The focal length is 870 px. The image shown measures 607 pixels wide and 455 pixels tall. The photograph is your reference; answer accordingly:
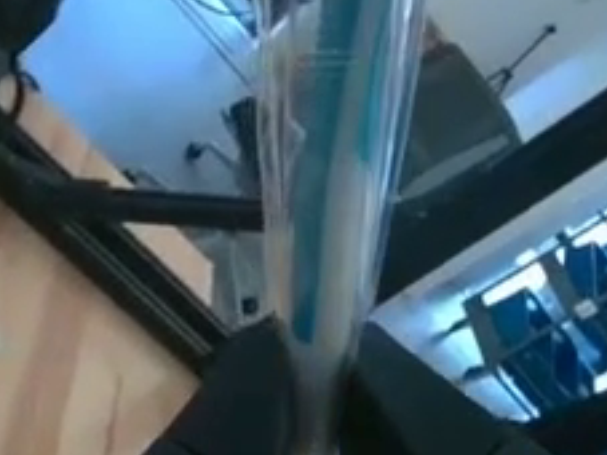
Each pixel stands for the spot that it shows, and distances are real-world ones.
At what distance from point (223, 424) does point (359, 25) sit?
0.124 ft

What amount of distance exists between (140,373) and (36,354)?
116 millimetres

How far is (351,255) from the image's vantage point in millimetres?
89

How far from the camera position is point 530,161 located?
65.8 centimetres

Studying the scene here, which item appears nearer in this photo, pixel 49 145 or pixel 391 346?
pixel 391 346

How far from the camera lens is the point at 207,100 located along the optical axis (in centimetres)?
374.8

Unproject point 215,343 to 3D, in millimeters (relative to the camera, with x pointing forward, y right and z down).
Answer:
(766, -79, 102)

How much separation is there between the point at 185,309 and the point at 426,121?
7.871 ft

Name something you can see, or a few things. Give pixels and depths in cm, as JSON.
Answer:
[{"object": "wrapped toothbrush", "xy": [340, 30], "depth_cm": 7.9}]

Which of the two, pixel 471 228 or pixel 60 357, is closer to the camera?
pixel 60 357

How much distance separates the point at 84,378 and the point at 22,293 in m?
0.074

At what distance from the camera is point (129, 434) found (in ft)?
2.016

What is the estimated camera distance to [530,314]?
5.175m

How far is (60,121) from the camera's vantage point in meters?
0.793

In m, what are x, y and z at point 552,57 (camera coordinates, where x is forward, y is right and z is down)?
(4.628, 1.293, -0.893)

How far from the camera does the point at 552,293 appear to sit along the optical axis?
5180mm

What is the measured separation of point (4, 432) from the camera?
19.89 inches
